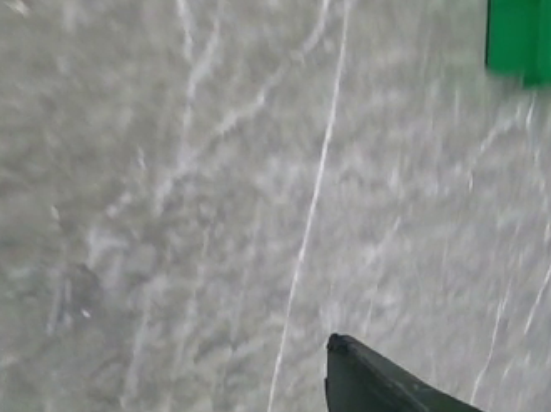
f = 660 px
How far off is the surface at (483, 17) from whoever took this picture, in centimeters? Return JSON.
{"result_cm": 53.7}
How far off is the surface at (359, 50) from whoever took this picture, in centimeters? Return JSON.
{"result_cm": 45.5}
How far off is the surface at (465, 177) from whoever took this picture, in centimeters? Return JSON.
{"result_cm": 53.3}
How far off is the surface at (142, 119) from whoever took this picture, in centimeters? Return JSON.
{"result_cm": 35.4}
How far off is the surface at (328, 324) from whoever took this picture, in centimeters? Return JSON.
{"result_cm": 44.7}
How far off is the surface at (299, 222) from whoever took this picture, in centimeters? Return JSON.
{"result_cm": 42.8}
